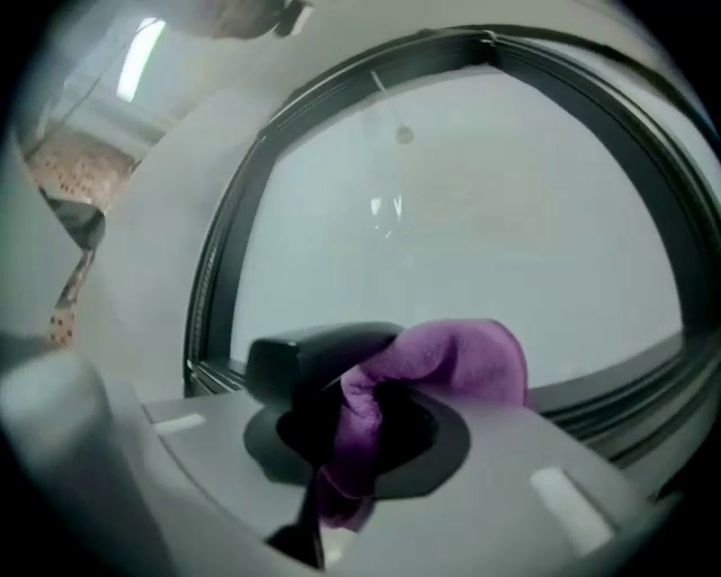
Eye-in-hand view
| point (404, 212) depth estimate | 22.3 centimeters |
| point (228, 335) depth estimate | 33.7 centimeters |
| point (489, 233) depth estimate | 16.6 centimeters |
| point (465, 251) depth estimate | 17.5 centimeters |
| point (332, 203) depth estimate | 29.3 centimeters |
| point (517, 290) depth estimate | 14.0 centimeters |
